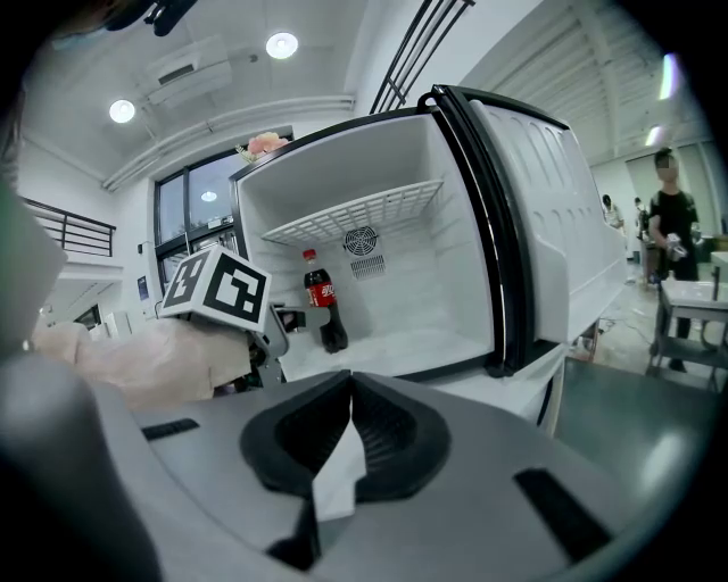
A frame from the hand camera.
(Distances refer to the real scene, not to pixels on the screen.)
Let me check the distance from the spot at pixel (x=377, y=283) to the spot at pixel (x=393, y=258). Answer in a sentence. Going straight from the spot at pixel (x=377, y=283) to the spot at pixel (x=393, y=258) covers 78 millimeters.
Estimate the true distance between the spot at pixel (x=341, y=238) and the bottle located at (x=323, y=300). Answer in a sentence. The real-world distance between the spot at pixel (x=341, y=238) and the bottle located at (x=323, y=300) is approximately 189 millimeters.
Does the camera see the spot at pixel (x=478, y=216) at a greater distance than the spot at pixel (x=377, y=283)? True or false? false
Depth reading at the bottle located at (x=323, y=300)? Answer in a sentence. From where the picture was taken, the bottle located at (x=323, y=300) is about 363 millimeters away.
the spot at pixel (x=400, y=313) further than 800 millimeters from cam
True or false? false
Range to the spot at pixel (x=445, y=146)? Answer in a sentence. From the lens, the spot at pixel (x=445, y=146) is about 207 millimeters away.
